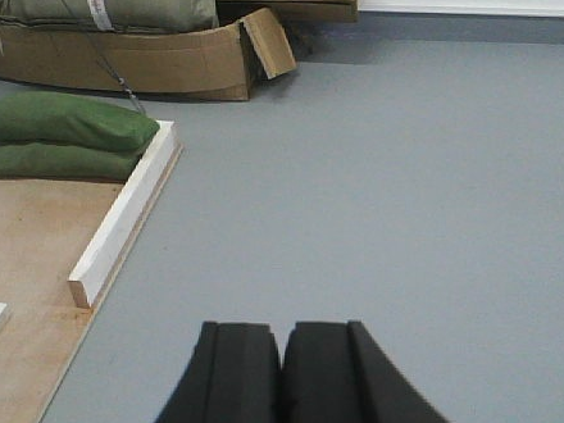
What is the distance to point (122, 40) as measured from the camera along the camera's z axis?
77.24 inches

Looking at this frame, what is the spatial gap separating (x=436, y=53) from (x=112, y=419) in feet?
5.818

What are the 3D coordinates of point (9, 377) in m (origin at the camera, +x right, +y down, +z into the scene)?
(-0.513, 0.313, 1.203)

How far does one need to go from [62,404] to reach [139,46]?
1180 millimetres

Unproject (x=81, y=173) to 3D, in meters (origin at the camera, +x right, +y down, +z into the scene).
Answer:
(-0.538, -0.102, 1.692)

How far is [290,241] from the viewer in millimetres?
1512

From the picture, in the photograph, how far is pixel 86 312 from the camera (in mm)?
1333

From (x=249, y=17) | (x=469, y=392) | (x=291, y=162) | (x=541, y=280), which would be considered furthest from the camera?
(x=249, y=17)

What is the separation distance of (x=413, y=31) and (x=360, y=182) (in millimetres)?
994

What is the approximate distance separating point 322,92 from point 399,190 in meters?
0.598

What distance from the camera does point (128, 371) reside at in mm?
1221

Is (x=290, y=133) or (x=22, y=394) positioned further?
(x=290, y=133)

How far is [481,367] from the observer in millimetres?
1209

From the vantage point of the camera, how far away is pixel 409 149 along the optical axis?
1.823 m

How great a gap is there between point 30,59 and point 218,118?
676mm

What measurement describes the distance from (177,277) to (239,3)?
1.111 metres

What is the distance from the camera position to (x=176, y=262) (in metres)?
1.466

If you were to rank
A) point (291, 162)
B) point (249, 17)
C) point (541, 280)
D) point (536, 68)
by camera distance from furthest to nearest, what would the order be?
point (536, 68)
point (249, 17)
point (291, 162)
point (541, 280)

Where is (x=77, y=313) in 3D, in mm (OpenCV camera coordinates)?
(-428, 213, 1329)

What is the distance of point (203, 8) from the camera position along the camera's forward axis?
1911 millimetres

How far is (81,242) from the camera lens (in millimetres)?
1509

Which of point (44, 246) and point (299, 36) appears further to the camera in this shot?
point (299, 36)

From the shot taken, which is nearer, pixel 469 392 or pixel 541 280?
pixel 469 392
